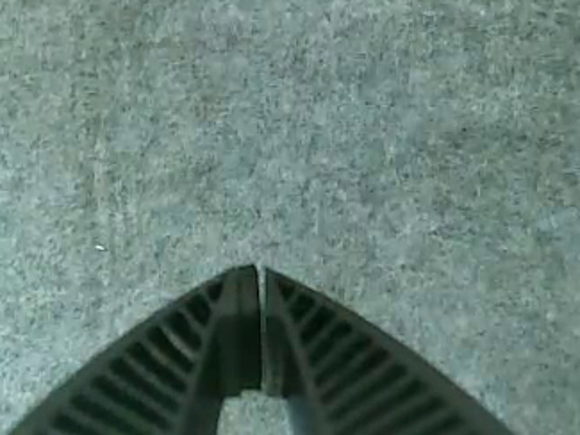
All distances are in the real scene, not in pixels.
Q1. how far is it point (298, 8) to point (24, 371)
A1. 6.4 inches

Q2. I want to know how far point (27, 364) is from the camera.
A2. 11.5 inches

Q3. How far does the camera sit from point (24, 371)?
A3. 11.5 inches

